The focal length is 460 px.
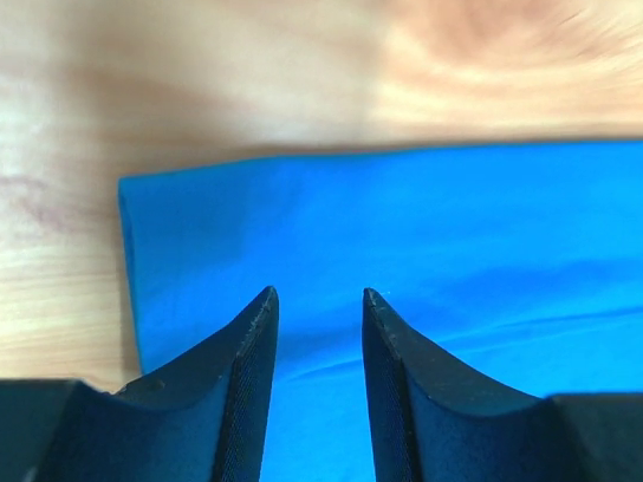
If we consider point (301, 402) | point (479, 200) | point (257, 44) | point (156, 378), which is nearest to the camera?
point (156, 378)

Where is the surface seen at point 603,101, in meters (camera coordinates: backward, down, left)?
(-0.210, -0.065, -0.130)

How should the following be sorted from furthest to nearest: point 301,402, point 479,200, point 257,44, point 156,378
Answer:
point 301,402 → point 479,200 → point 257,44 → point 156,378

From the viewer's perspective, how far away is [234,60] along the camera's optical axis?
0.142 meters

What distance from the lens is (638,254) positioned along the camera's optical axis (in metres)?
0.276

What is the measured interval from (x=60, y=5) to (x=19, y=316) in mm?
99

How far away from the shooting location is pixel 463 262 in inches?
8.67

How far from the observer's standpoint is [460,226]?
20.8cm

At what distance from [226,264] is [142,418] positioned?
13.3 centimetres

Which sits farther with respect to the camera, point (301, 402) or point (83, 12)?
point (301, 402)

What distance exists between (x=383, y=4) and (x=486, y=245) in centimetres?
12.1

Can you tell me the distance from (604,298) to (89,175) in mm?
292

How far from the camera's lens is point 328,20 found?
0.147 meters

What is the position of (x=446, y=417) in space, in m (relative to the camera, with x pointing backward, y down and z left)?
(-0.053, 0.020, -0.014)

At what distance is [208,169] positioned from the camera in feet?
0.501

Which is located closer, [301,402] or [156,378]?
[156,378]

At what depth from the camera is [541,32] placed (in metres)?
0.180

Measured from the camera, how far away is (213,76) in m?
0.142

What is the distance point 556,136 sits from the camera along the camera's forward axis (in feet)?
0.685

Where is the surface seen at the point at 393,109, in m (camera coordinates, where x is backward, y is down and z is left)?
(-0.171, -0.049, -0.027)

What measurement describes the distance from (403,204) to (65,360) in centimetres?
14.2

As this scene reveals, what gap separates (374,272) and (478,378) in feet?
0.394
